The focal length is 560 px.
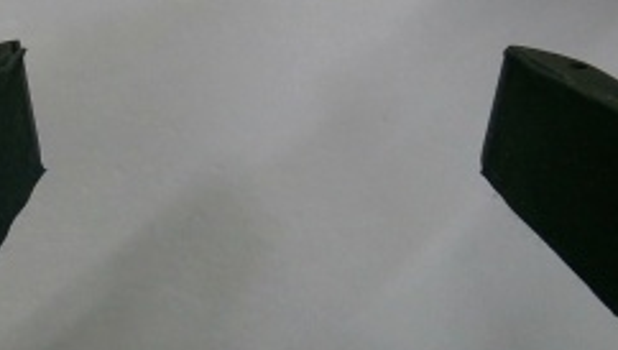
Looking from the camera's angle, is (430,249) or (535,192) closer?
(535,192)

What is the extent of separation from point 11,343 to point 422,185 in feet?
0.36

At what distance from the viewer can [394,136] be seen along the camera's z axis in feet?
0.53

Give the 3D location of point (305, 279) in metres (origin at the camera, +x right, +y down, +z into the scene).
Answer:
(-0.002, 0.026, 0.142)

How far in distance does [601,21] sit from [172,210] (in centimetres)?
14.8

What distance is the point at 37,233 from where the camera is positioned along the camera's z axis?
0.444 feet

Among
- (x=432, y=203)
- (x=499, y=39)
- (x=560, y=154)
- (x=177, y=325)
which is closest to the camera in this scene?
(x=560, y=154)

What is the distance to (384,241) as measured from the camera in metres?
0.15

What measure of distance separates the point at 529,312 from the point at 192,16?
0.12 meters

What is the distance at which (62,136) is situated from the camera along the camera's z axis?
0.15 metres

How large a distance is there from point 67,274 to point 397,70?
4.29 inches

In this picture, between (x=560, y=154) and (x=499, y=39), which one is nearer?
(x=560, y=154)

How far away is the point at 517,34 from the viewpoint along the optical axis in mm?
181

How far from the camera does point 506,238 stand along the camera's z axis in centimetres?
15.5

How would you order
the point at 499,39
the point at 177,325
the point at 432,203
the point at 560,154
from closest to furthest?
the point at 560,154 < the point at 177,325 < the point at 432,203 < the point at 499,39

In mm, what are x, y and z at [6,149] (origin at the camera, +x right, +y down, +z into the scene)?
(-48, -4, 83)

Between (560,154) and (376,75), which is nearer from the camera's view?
(560,154)

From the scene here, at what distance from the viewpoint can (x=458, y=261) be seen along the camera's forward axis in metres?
0.15

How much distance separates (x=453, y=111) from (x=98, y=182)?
0.336ft

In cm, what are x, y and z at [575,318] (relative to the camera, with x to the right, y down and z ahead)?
(6.4, 3.5, 15.0)

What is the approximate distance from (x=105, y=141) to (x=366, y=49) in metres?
0.08

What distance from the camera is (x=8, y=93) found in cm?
8.2

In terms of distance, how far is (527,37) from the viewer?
181 millimetres
